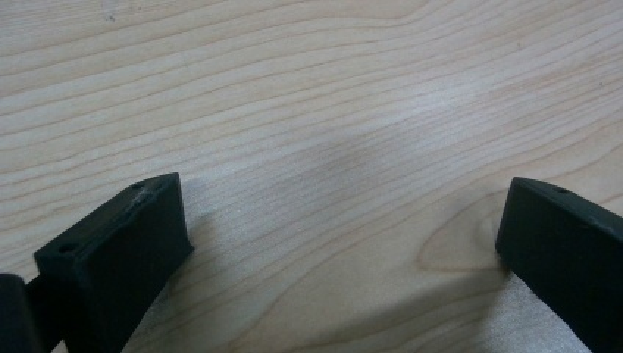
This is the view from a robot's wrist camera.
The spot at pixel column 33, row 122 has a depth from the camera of eleven centimetres.
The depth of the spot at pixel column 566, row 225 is seven centimetres.
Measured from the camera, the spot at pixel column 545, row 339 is nine centimetres away.
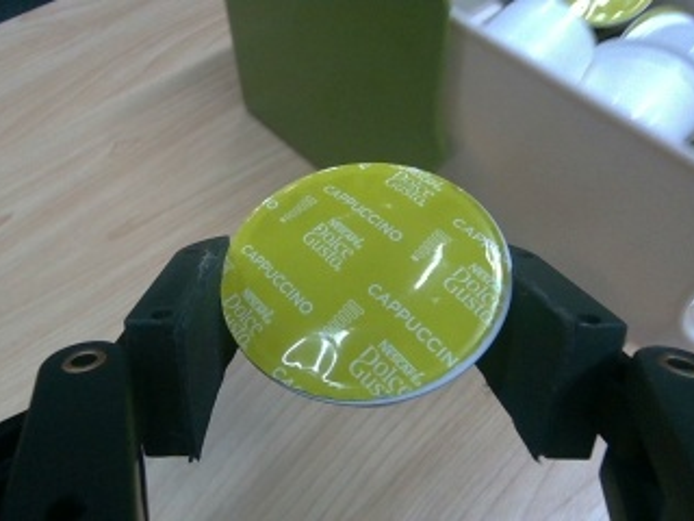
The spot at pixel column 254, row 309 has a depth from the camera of nine centimetres.
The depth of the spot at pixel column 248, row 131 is twenty-nine centimetres.
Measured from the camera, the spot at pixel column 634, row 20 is twenty-one centimetres away.
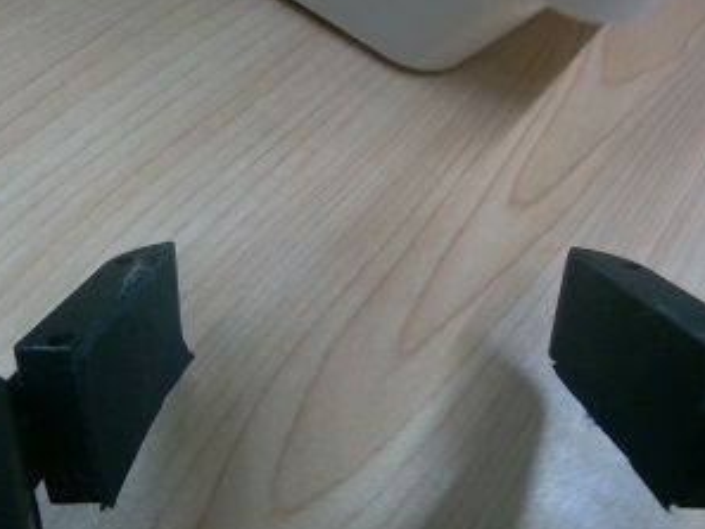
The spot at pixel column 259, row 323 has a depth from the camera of eleven centimetres.
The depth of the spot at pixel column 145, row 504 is nine centimetres.
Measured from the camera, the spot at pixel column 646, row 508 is ten centimetres away.
